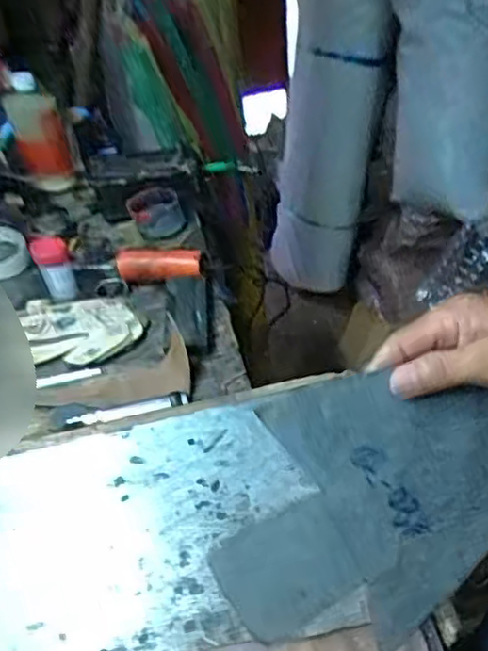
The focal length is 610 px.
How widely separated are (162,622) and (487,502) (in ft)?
0.888

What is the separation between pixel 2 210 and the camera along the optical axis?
1.049 m

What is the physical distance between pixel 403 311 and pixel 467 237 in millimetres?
268

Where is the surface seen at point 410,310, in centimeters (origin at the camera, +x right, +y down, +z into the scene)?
(50.5, -3.8, 185.0)

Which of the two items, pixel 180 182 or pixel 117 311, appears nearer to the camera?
pixel 117 311

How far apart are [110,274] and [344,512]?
639 millimetres

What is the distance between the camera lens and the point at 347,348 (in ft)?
5.933

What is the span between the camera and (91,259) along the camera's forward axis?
98.5 cm

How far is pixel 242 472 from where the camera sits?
565mm

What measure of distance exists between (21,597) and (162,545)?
0.118 metres

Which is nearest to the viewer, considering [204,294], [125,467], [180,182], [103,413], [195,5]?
[125,467]

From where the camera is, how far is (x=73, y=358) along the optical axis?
2.523 feet

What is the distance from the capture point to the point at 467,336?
355 millimetres

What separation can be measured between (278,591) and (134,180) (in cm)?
77.6

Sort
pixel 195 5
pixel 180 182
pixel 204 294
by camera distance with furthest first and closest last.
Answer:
1. pixel 195 5
2. pixel 180 182
3. pixel 204 294

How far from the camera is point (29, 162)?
1217 mm

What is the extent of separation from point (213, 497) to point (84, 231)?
2.012ft

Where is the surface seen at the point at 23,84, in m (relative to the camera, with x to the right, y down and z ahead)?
(-0.303, -0.322, 1.120)

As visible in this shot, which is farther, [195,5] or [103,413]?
[195,5]

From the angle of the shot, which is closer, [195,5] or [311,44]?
[195,5]

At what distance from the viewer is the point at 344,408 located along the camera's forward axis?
0.357 metres

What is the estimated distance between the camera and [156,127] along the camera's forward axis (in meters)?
1.206

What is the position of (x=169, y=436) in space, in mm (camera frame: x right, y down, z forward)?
(-70, 112, 612)
